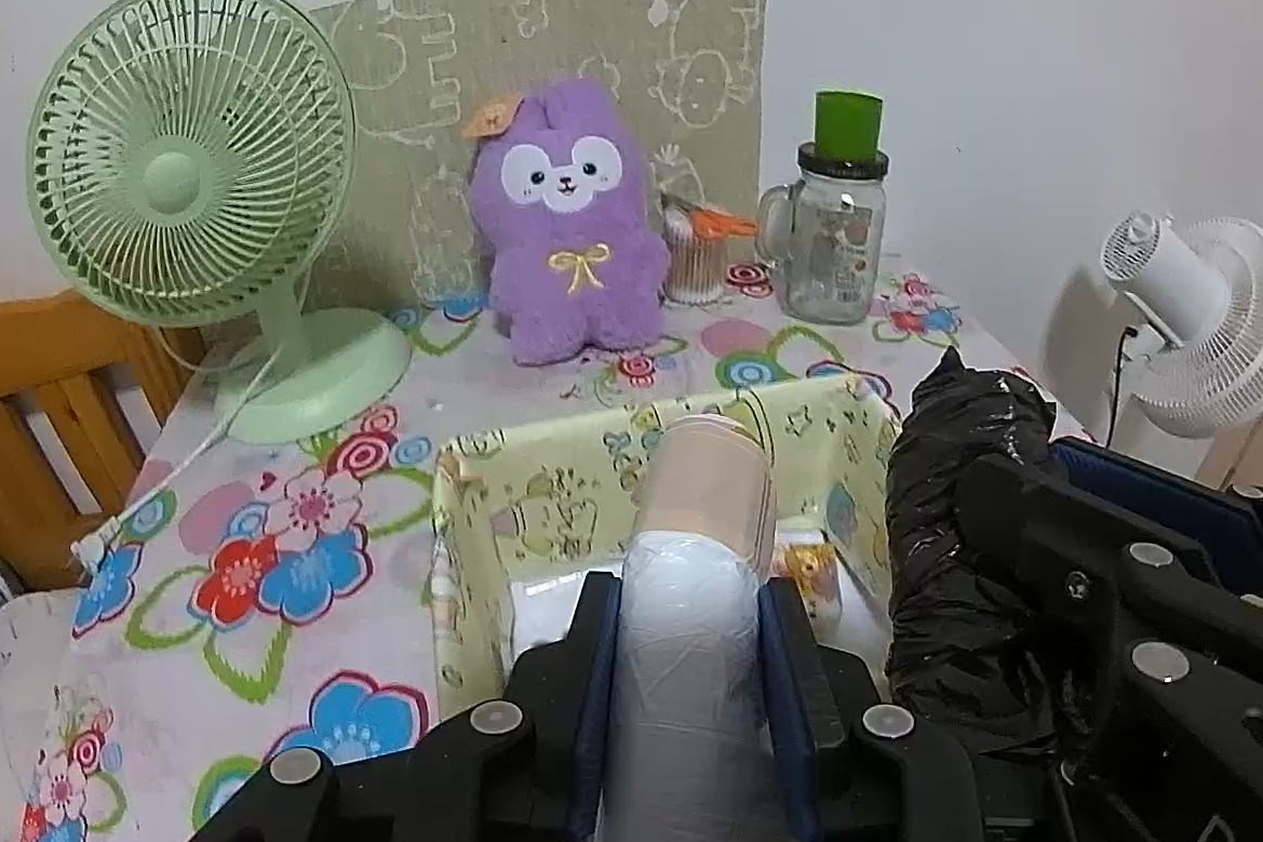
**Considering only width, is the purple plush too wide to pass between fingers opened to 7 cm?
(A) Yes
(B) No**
A

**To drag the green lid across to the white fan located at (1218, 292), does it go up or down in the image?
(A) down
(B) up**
A

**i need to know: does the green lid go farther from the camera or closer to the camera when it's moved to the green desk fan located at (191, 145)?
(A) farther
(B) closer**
B

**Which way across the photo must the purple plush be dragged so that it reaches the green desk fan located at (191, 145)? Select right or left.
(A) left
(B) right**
A

